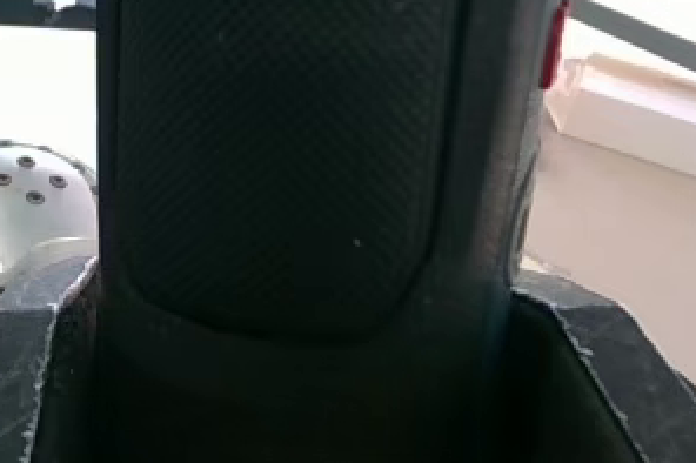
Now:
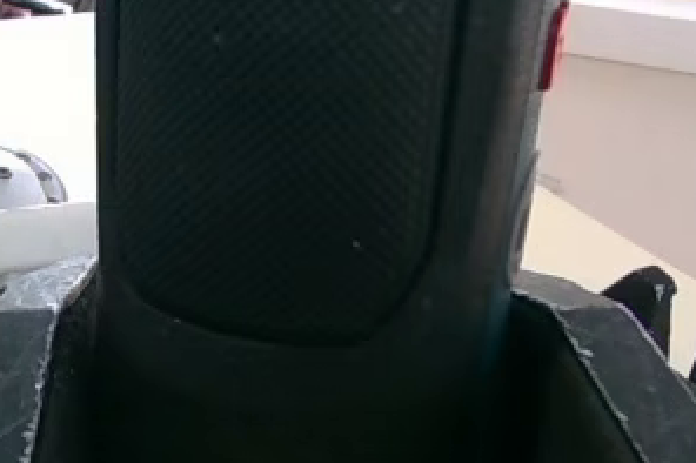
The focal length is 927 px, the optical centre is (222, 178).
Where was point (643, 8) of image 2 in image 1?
[671, 111]
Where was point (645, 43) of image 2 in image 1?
[668, 145]
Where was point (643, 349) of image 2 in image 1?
on the gripper
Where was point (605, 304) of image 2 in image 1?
on the gripper
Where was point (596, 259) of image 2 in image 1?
hidden
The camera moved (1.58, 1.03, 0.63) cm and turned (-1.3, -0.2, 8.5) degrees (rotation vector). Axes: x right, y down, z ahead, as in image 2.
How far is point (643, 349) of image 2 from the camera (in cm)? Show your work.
In image 1: it moves with the camera, so can't triangulate
Estimated depth ≈ 7.1 cm
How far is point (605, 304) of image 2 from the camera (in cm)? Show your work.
In image 1: it moves with the camera, so can't triangulate
Estimated depth ≈ 7.6 cm
